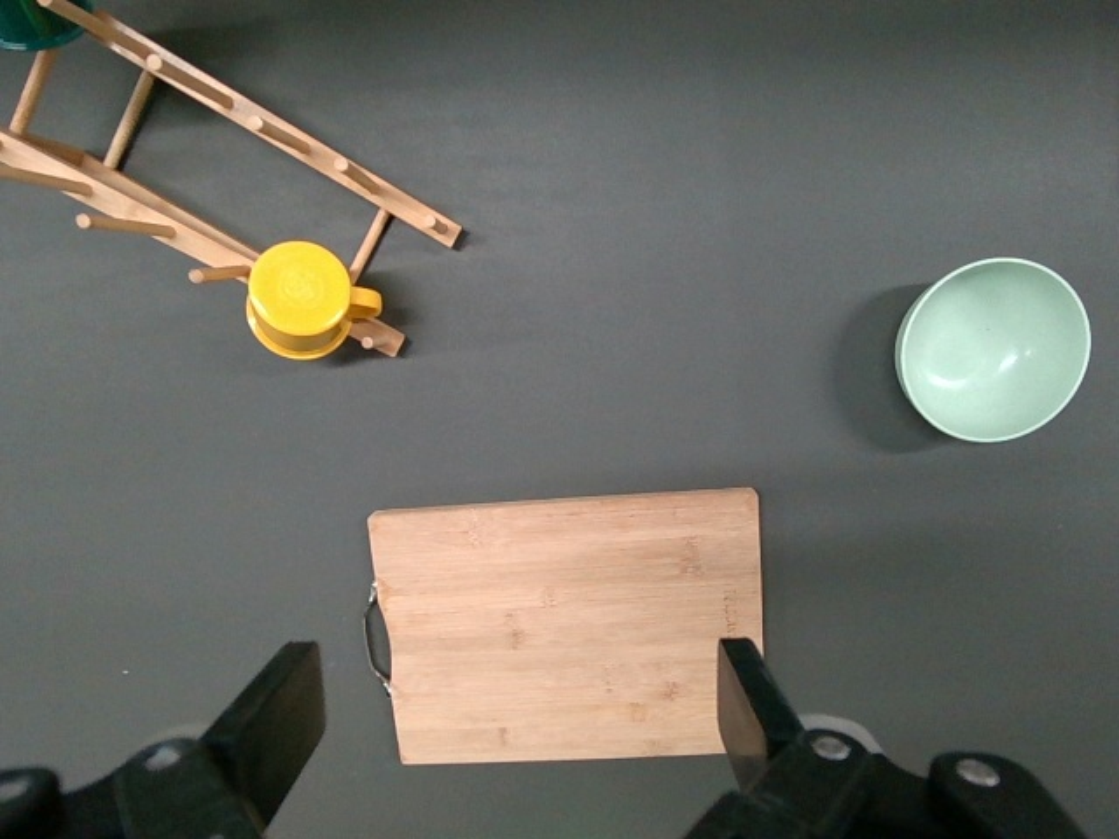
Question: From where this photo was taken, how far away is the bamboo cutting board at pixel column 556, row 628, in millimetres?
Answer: 588 millimetres

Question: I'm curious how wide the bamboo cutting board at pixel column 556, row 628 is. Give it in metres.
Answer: 0.325 metres

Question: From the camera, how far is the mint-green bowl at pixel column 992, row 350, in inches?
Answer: 21.0 inches

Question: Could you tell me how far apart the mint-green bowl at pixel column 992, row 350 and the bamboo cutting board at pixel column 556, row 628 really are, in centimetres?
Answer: 42.2 centimetres

